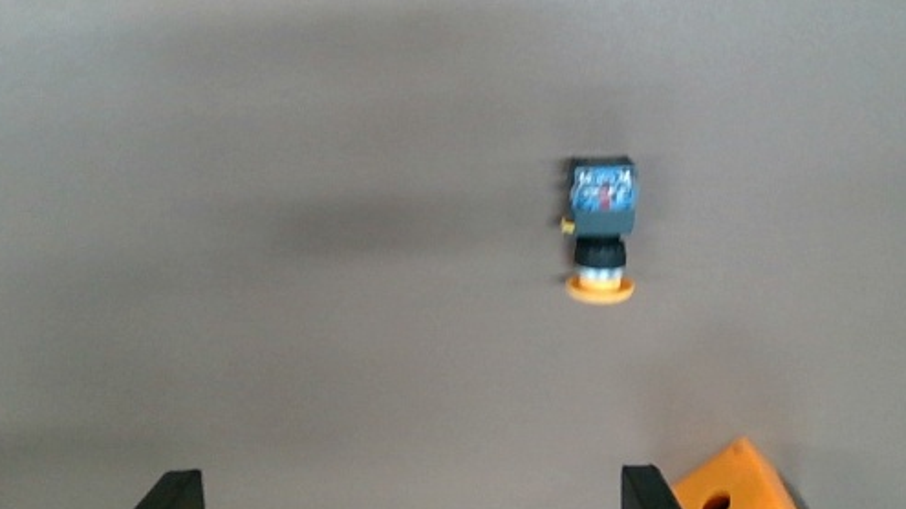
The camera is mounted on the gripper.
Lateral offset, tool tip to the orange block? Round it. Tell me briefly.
Just about 0.18 m to the right.

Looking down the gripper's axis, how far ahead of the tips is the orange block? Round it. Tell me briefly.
About 0.24 m.

